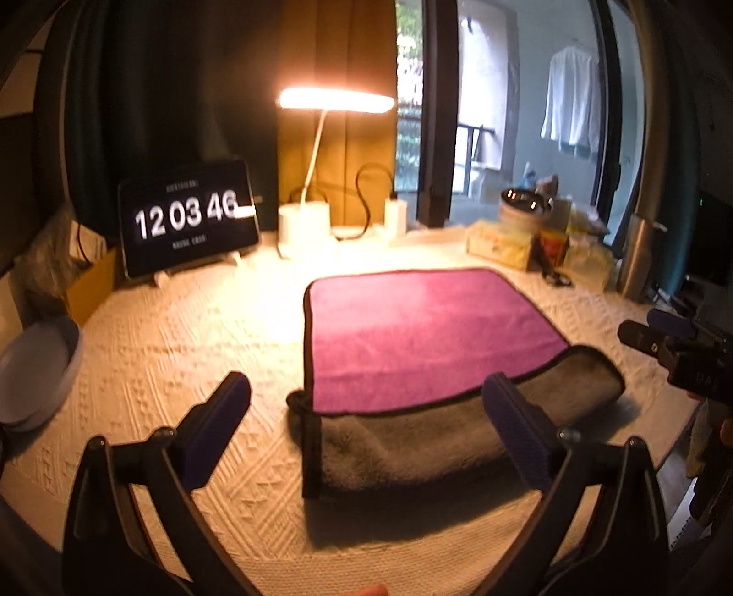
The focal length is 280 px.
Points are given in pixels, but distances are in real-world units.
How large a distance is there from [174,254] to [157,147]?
222 millimetres

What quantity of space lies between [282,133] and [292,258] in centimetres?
24.3

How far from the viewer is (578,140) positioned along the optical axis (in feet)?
3.949

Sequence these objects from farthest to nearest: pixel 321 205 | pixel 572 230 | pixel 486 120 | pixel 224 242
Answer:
pixel 486 120, pixel 572 230, pixel 321 205, pixel 224 242

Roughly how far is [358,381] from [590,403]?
0.704 feet

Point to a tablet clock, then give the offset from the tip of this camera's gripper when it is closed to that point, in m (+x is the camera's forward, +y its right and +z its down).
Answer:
[188, 216], offset (0.264, -0.297, -0.171)

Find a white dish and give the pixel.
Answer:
(37, 372)

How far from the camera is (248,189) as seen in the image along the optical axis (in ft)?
1.472

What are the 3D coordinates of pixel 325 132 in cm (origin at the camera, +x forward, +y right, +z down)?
(44.4, -6.9, -29.7)

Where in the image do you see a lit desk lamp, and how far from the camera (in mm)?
(336, 99), 286 mm

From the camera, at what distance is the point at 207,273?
1.320 ft

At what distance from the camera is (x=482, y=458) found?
153 millimetres

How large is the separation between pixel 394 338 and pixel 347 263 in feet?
0.638

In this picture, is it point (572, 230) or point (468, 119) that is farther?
point (468, 119)

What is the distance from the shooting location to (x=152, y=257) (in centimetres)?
36.2

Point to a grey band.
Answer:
(412,449)

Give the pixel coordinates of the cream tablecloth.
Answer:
(193, 349)

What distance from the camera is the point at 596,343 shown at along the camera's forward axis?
10.48 inches

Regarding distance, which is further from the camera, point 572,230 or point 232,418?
point 572,230

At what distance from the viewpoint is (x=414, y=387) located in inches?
9.01

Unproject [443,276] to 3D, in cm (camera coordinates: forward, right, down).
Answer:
(40.5, 11.8, -3.0)

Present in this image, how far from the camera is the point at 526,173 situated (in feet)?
1.804
